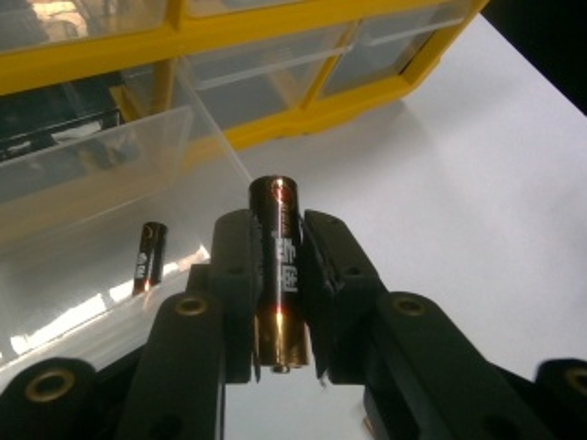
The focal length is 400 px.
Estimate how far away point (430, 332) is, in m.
0.063
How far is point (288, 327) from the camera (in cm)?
8.7
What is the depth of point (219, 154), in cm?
17.9
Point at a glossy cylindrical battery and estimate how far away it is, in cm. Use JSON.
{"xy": [279, 325], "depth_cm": 8.7}
